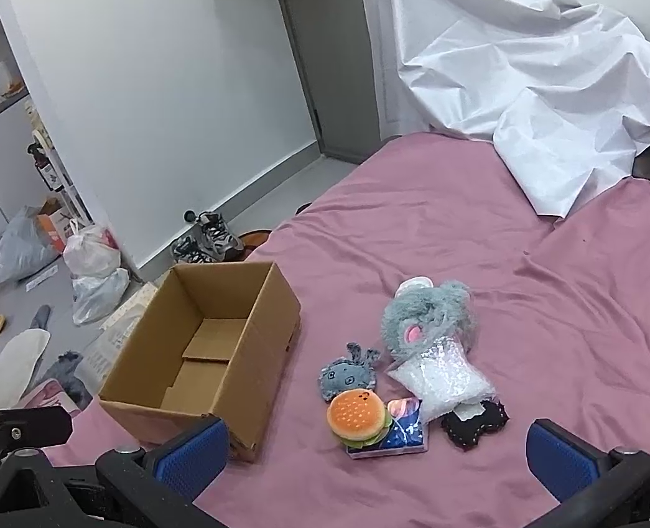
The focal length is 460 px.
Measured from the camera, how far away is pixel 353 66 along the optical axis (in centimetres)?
154.3

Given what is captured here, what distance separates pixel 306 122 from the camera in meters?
1.862

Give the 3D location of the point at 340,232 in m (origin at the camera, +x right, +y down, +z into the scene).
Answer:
(0.022, -0.045, 0.666)

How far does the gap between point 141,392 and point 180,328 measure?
4.07 inches

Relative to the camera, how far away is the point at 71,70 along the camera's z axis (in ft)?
3.823

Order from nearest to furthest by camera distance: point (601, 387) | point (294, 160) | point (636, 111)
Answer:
point (601, 387) < point (636, 111) < point (294, 160)

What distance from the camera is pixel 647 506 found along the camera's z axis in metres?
0.066

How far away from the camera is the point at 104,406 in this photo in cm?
42.3

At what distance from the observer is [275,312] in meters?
0.489

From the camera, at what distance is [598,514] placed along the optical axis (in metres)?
0.057

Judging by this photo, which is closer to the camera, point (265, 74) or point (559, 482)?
point (559, 482)

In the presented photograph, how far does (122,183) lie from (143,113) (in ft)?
0.781

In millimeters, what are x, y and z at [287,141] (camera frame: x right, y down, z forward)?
(-155, -493, 1827)

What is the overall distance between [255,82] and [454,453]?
1.562 metres

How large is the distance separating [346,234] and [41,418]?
0.521 metres

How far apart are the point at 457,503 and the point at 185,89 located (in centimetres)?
149.9

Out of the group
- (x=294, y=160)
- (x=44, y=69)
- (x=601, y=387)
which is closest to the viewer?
(x=601, y=387)

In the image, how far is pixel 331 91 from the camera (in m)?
1.691

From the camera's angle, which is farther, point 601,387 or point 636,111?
point 636,111

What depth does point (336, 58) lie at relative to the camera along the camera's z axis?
157.1 centimetres

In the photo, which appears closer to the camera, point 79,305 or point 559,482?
point 559,482

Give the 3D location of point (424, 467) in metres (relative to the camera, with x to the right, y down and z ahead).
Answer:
(0.083, 0.174, 0.365)

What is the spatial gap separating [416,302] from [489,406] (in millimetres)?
124
